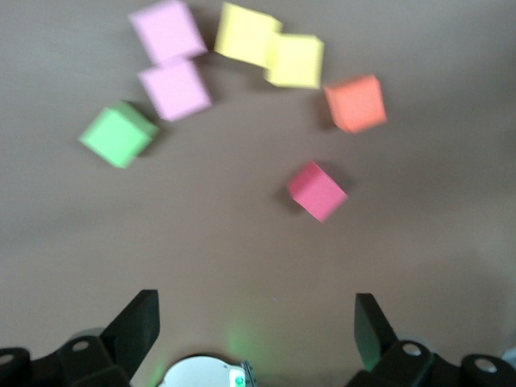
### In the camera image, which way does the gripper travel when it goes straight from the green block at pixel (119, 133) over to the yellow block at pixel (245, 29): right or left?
right

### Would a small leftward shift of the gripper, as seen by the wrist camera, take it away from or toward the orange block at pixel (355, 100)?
away from

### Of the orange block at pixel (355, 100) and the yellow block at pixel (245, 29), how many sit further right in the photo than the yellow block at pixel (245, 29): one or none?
one

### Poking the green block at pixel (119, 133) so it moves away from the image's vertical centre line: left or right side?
right

